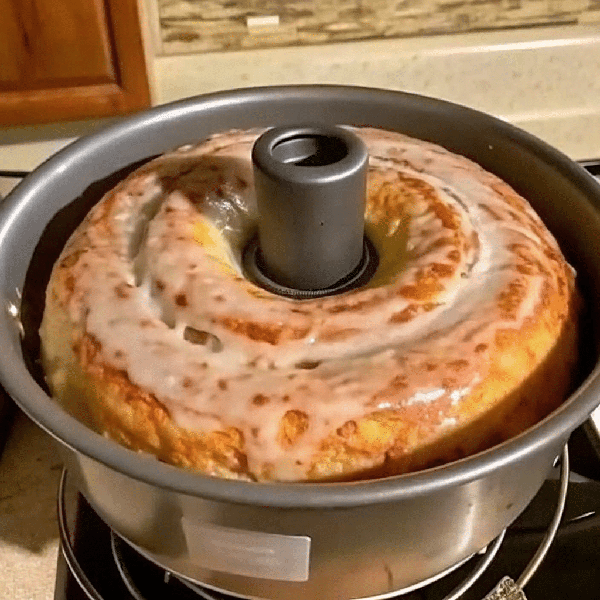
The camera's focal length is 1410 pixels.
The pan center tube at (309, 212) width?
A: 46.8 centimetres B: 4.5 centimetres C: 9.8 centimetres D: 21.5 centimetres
B: 4.5 centimetres
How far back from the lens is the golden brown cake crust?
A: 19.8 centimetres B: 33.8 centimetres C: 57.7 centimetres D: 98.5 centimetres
C: 57.7 centimetres
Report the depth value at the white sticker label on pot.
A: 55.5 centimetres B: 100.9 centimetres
A: 55.5 centimetres
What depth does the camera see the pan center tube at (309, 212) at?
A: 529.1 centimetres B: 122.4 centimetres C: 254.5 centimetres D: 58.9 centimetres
D: 58.9 centimetres
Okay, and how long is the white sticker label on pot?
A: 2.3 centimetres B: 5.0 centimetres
B: 5.0 centimetres
